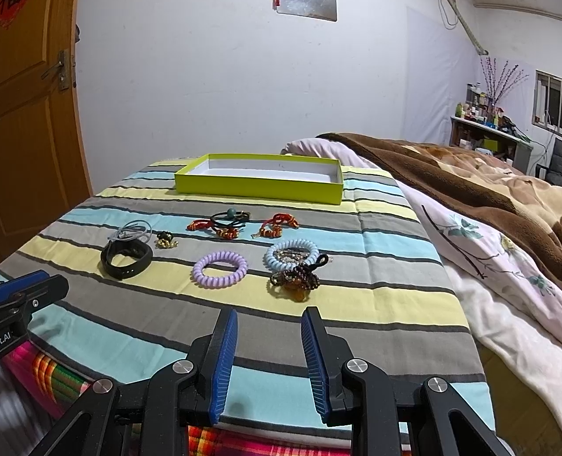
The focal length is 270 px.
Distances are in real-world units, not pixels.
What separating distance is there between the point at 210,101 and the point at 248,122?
0.249 meters

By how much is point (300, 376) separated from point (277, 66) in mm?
1547

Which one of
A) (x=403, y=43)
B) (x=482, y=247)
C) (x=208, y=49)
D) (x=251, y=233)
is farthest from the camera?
(x=403, y=43)

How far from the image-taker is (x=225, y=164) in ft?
1.836

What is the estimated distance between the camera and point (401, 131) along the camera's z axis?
72.03 inches

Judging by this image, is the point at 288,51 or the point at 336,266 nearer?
the point at 336,266

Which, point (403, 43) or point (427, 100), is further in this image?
point (427, 100)

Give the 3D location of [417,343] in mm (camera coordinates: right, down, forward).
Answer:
(109, 88, 180)

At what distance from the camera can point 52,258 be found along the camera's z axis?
0.257 metres

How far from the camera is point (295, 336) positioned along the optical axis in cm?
19.1

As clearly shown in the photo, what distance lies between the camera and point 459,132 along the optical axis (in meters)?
1.983

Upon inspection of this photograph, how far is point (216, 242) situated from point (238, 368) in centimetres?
17.1

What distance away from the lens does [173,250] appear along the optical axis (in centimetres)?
29.0

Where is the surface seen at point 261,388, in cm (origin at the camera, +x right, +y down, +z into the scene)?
(-1.1, 10.1, 14.8)

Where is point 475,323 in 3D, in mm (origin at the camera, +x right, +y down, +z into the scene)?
(332, 152, 348)

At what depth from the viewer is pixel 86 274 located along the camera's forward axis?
23.8 cm

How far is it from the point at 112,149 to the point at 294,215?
1314mm

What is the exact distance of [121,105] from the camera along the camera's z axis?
1.123 metres

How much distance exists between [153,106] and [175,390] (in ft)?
4.823

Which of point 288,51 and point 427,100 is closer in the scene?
point 288,51

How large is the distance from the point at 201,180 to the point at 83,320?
0.960 feet

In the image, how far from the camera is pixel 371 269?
0.872 feet

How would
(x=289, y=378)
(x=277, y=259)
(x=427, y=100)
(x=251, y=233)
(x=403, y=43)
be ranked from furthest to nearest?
(x=427, y=100) → (x=403, y=43) → (x=251, y=233) → (x=277, y=259) → (x=289, y=378)
